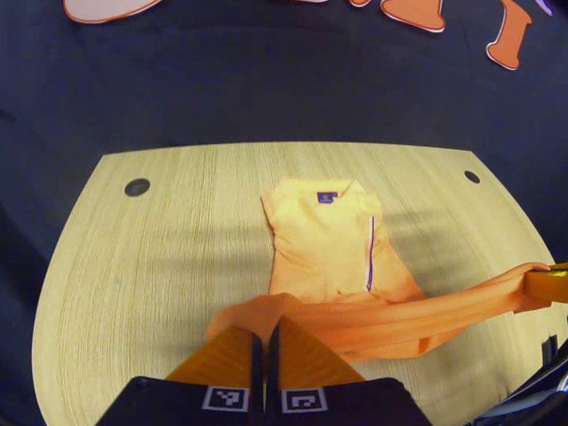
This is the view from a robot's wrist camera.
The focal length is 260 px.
Prompt: I want to know how far the wooden table @ [137, 269] is from the camera. (in centimetres) A rough figure will do. Digits only.
Response: 36

Prompt: I want to know how far the point at [75, 288] is from the camera. (in centimetres) A rough figure will do. Digits only.
Response: 31

Prompt: I want to know how far the point at [366, 163] is from the camera. (in centimetres) A rough figure will do. Digits only.
Response: 60

Prompt: I want to know how far the point at [275, 258] is from the camera. (in centimetres) A rough figure will do. Digits only.
Response: 39

Prompt: I want to know how far the point at [81, 215] is from the camera. (in centimetres) A rough figure will do. Digits only.
Response: 42

Prompt: I want to know how far the point at [355, 56] is from the camera. (in centimetres) A rough figure will do. Digits only.
Response: 42

Prompt: Which has more distance from the camera: the point at [384, 382] or the point at [147, 287]?
Response: point at [147, 287]

Prompt: Distance, the point at [81, 215] to the point at [366, 163] in centimetres? A rough figure will do. Digits only.
Response: 67

